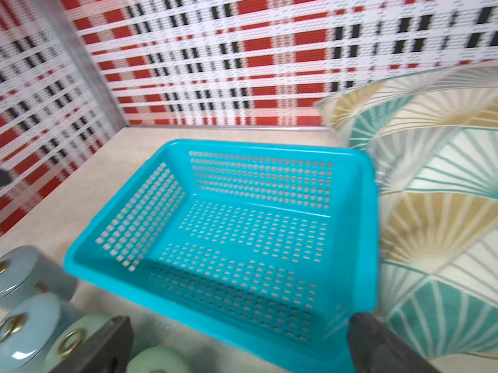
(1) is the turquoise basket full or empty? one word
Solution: empty
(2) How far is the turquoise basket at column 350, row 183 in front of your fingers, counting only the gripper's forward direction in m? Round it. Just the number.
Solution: 0.25
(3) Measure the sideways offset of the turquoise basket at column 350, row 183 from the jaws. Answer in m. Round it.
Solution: right: 0.16
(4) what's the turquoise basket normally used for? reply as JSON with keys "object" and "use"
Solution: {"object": "turquoise basket", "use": "holding and organizing small items"}
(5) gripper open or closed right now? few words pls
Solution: open, fingers apart
